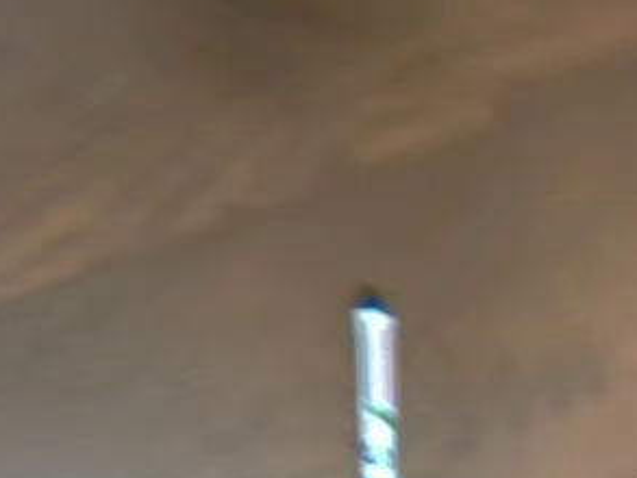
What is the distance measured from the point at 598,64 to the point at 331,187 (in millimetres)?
193

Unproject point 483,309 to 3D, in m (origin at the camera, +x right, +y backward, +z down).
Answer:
(0.096, -0.422, 0.042)

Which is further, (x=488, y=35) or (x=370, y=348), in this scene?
(x=488, y=35)

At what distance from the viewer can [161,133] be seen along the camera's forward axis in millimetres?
406

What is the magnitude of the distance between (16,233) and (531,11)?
342 millimetres

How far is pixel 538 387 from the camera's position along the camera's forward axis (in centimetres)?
41.9

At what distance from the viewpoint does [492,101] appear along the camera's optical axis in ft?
1.471

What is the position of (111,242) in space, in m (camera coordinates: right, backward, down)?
(-0.116, -0.389, 0.002)

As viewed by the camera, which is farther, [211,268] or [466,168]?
[466,168]

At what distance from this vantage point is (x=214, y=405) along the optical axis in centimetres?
38.3

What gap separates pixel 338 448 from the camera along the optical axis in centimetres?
39.1

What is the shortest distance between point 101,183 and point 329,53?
15.7cm

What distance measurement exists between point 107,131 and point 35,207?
0.195 ft

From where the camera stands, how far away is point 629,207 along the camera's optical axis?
452 mm

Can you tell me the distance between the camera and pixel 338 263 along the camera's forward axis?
0.411 meters

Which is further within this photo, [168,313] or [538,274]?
[538,274]

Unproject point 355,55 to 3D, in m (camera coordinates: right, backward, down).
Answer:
(0.021, -0.437, -0.110)

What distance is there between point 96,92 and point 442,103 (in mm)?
206

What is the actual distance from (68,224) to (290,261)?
0.415 feet

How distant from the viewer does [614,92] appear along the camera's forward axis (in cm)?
46.5

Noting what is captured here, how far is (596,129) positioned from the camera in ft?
1.502
